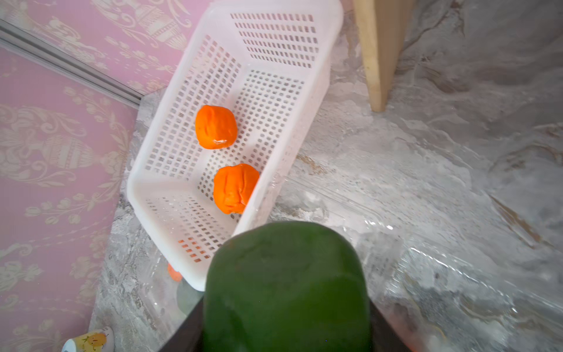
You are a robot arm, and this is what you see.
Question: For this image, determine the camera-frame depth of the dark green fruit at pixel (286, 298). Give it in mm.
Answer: 66

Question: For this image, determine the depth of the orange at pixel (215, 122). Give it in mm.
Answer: 325

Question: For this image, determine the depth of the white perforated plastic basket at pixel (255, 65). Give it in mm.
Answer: 397

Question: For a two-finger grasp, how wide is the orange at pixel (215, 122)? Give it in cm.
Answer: 6.8

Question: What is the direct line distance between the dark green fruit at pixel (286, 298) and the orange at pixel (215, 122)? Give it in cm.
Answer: 30.4

